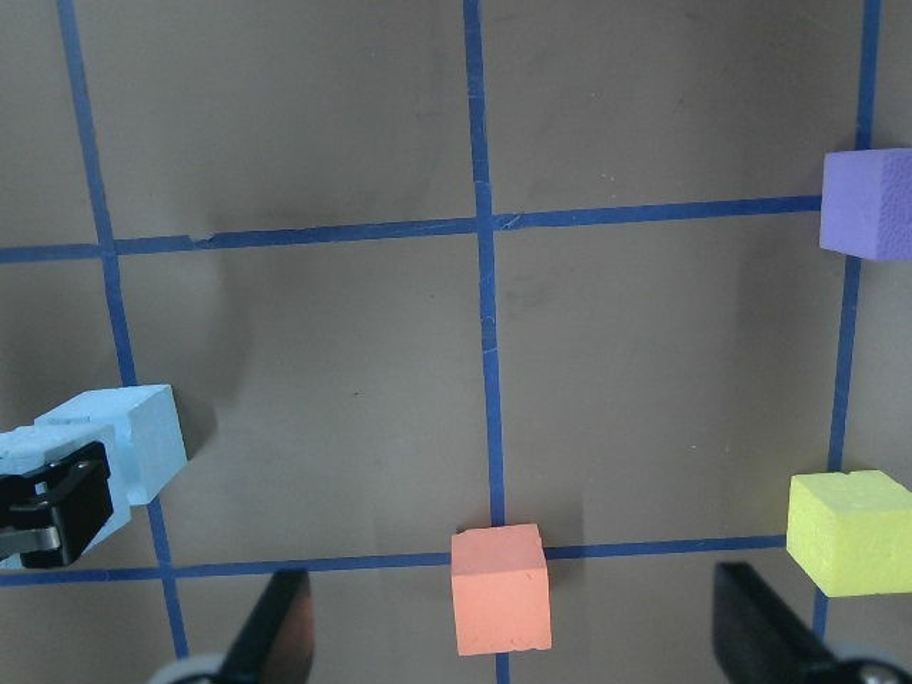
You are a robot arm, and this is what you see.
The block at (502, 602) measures 6 centimeters across.
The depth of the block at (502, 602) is 42 centimeters.
